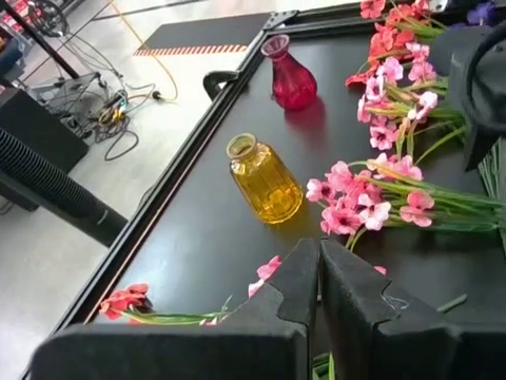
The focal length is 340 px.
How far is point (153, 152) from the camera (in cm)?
220.1
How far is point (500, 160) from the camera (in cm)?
35.6
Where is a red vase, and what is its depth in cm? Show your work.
Pixel: (294, 82)
Edges: (270, 39), (303, 107)
Apparent span = sqrt((303 - 270)^2 + (107 - 39)^2) = 76 px
Real span: about 10.7 cm
Distance = focal length * real span / apparent span = 340 * 10.7 / 76 = 47.9 cm
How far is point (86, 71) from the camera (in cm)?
330.6
